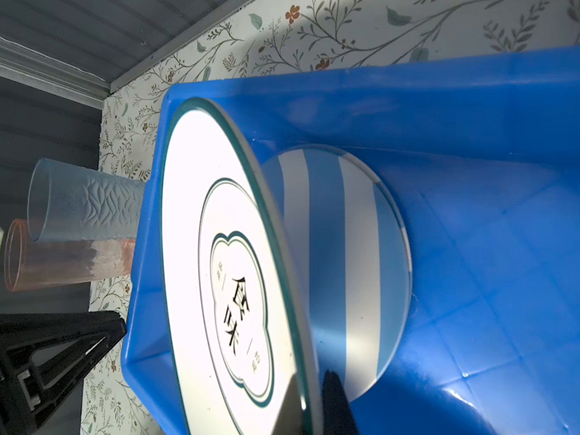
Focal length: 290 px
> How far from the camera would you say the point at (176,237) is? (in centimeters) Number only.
21.8
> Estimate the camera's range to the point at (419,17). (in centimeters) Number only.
21.8
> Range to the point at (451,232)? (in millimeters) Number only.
187
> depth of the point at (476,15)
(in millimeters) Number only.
192
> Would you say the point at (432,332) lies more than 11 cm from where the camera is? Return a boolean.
true
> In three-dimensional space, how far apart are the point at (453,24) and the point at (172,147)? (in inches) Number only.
8.2
